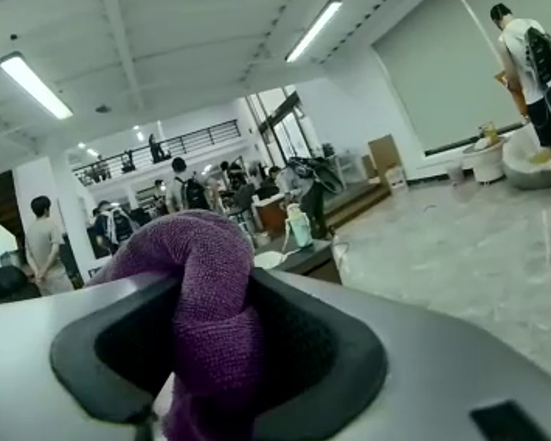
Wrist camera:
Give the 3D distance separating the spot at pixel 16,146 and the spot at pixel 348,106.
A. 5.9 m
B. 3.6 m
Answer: A
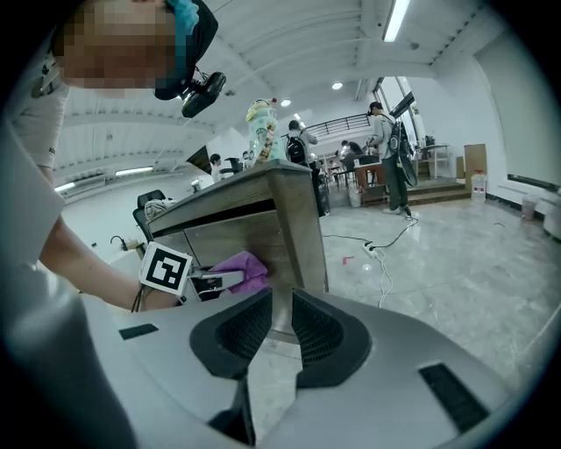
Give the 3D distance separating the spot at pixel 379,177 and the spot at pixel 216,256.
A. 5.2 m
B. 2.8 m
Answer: B
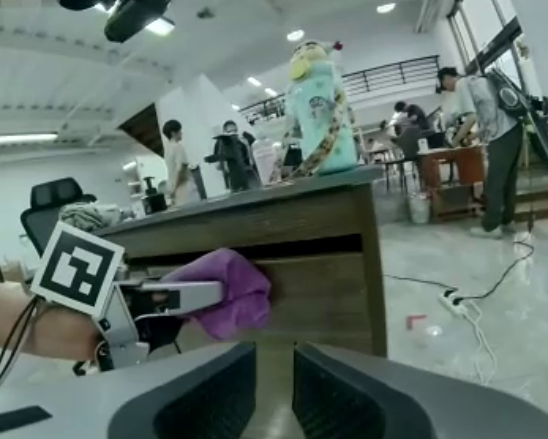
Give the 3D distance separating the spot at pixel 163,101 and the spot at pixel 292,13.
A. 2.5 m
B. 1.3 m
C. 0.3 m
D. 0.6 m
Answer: A
